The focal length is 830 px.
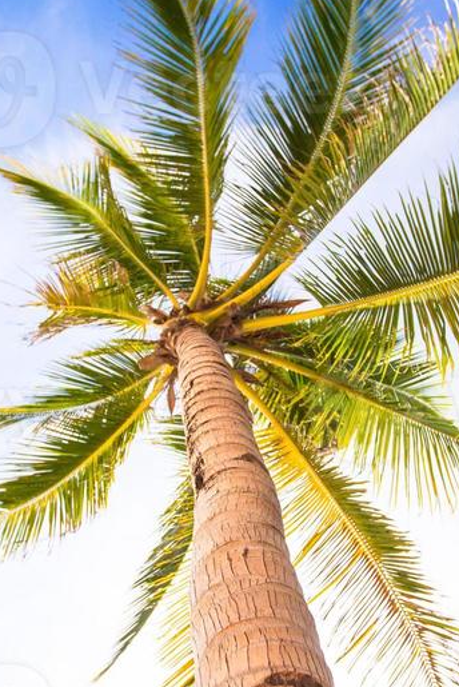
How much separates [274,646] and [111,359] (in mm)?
4361

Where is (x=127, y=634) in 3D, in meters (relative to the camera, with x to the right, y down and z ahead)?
(-0.78, 2.21, 6.16)

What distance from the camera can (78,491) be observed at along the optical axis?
641 cm

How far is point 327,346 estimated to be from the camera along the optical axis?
6.08 meters

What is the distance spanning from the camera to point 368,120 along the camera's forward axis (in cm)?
570

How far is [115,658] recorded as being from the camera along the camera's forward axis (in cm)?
599

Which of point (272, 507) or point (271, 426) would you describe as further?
point (271, 426)

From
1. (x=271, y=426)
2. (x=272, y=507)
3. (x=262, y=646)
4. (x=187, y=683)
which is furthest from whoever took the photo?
(x=271, y=426)

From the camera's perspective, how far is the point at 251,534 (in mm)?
3223

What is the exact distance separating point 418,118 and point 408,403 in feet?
6.85

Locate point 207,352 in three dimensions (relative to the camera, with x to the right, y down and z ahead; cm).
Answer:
(-14, 6, 523)

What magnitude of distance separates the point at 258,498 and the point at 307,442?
3.13 meters

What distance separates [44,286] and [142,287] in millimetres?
740

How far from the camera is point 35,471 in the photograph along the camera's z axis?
613 centimetres

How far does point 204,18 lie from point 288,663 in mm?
4532

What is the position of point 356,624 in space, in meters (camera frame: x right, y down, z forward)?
(0.97, 2.14, 6.14)

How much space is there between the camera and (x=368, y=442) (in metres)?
6.38

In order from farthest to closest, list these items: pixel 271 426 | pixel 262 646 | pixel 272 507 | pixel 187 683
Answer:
pixel 271 426, pixel 187 683, pixel 272 507, pixel 262 646

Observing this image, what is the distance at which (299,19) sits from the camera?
18.8 ft

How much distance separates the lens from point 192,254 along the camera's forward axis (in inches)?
255

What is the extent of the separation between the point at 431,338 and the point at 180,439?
2.54 metres

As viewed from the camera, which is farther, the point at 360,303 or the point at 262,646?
the point at 360,303

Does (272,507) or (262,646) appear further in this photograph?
(272,507)
